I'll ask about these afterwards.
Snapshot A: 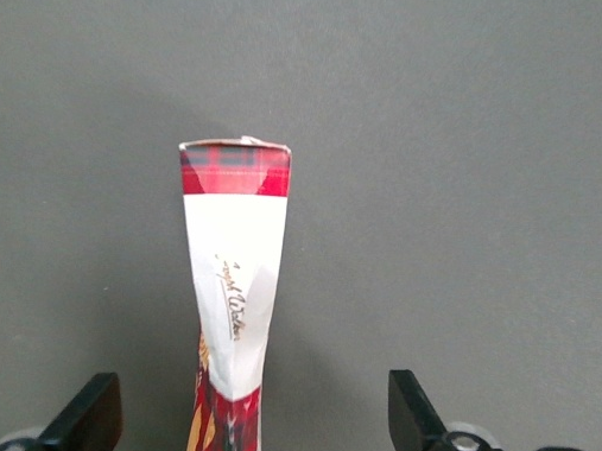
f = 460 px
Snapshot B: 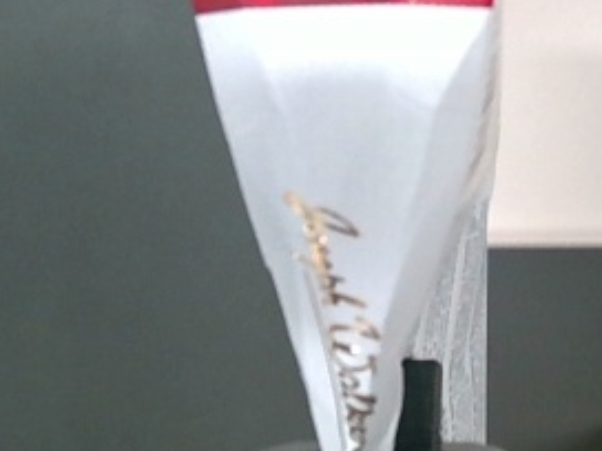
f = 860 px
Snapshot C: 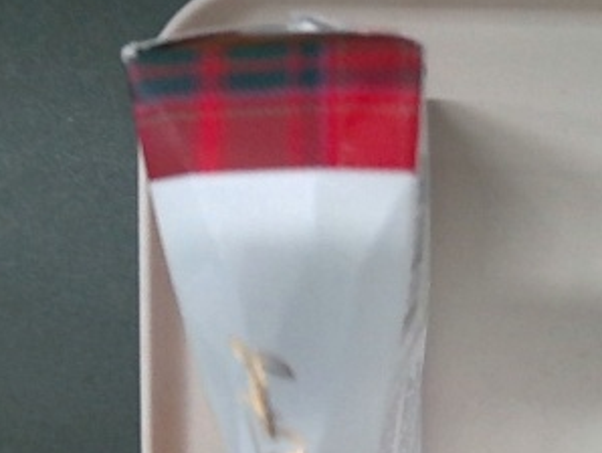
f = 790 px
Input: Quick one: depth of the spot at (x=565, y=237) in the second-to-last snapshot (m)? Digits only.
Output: 0.479
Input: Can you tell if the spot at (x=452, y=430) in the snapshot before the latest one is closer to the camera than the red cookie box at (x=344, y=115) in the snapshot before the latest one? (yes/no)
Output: no
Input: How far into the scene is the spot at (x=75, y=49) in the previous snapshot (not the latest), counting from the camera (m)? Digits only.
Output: 0.511
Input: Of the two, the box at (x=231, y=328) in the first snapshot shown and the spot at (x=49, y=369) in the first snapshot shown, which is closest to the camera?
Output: box at (x=231, y=328) in the first snapshot shown
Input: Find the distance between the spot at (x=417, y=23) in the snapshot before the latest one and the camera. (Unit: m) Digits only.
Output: 0.109
